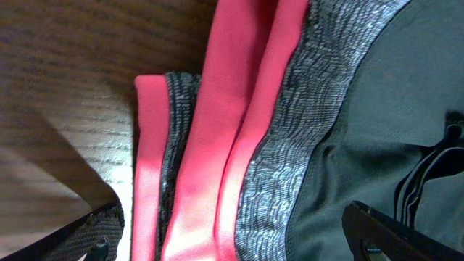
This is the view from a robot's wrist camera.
Would the jaws have to travel up or down in the wrist-cam image to be aimed directly at the waistband @ column 239, row 145? Use a full sentence.
=> In this camera frame, the fingers aim at the waistband @ column 239, row 145 once they move up.
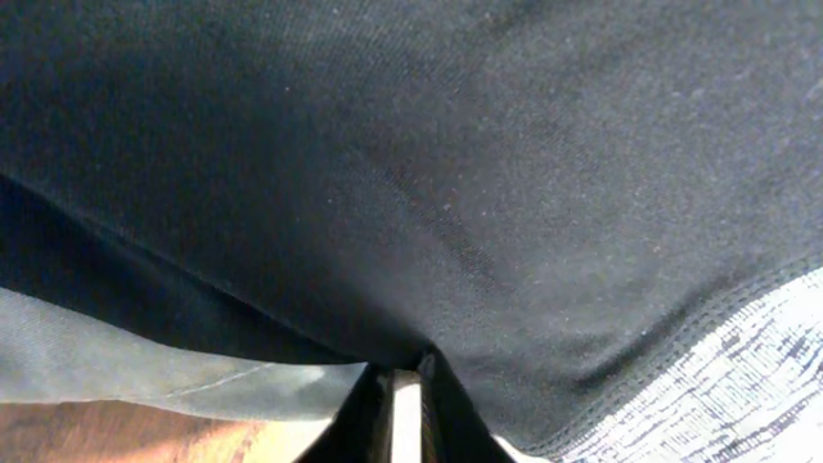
Would the jaws have to travel up or down in the wrist-cam image to be aimed directly at the black pants @ column 425, row 167? Use a full sentence.
=> In this camera frame, the fingers aim at the black pants @ column 425, row 167 once they move up.
